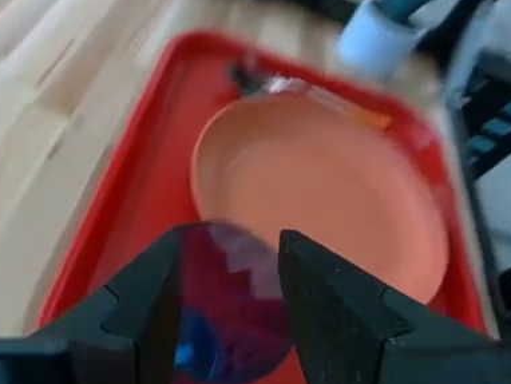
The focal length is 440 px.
Distance from the claw tips to the tray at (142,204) is estimated at 11.2 inches.
